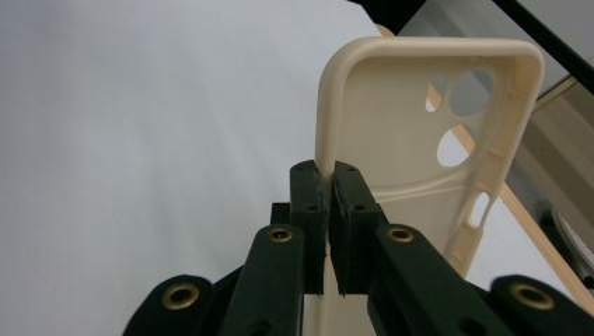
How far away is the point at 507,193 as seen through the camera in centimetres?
43.9

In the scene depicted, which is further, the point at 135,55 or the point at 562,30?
the point at 562,30

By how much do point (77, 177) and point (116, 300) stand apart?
72 millimetres

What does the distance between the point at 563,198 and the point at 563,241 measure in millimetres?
635

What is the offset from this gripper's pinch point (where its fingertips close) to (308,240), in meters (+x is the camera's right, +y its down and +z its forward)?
(-0.006, 0.012, -0.035)

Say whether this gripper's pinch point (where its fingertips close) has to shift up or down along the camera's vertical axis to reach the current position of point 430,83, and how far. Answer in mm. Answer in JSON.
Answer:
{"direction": "up", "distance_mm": 40}

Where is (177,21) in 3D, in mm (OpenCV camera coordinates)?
(-113, -138, 287)

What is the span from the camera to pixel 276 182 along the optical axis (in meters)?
0.23

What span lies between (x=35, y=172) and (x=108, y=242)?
0.178 ft

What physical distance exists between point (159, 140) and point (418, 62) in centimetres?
16.7

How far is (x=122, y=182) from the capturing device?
0.583 ft

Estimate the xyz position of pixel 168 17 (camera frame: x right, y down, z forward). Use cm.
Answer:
(-12.0, -14.1, 28.5)

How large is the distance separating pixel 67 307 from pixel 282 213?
119mm

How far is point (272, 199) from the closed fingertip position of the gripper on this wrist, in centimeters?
11.1

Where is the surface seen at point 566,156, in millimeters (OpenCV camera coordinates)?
(1011, -41, 1130)

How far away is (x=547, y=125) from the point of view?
117.2cm

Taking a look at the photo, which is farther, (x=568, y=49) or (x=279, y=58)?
(x=568, y=49)

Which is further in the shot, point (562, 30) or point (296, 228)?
point (562, 30)

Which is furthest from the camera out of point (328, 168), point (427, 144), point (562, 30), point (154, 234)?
point (562, 30)

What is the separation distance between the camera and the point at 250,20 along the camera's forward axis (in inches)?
13.76

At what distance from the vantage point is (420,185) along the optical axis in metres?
0.15

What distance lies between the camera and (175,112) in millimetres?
225

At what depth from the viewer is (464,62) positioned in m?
0.12

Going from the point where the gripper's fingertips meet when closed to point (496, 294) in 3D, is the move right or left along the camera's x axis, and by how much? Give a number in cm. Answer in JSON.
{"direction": "right", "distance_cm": 2.7}

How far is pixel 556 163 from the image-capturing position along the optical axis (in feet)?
3.79

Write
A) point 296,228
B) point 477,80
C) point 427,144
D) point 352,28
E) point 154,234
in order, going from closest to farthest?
point 296,228, point 427,144, point 154,234, point 352,28, point 477,80

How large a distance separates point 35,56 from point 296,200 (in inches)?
8.73
